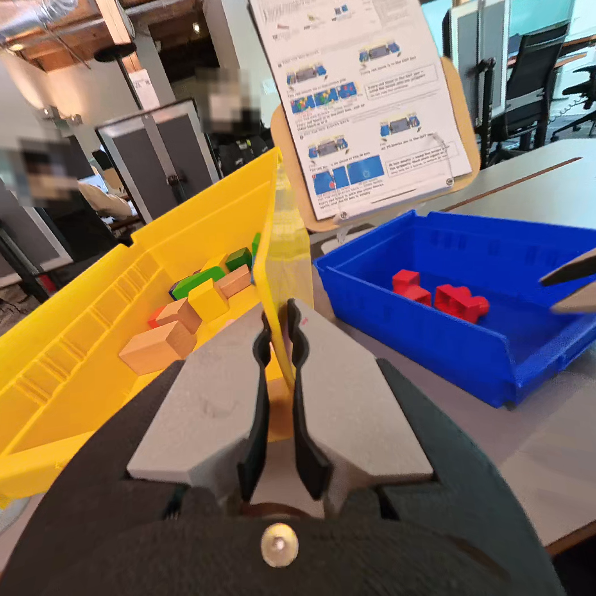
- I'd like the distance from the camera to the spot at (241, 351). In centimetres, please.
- about 9.6 centimetres
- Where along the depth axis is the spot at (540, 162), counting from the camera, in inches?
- about 35.6 inches
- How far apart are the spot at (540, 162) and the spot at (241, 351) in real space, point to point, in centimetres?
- about 110.3 centimetres
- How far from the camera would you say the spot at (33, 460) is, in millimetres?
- about 150 millimetres
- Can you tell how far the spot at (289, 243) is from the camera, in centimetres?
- about 18.9 centimetres
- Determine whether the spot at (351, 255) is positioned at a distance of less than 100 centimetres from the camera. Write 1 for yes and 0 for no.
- 1
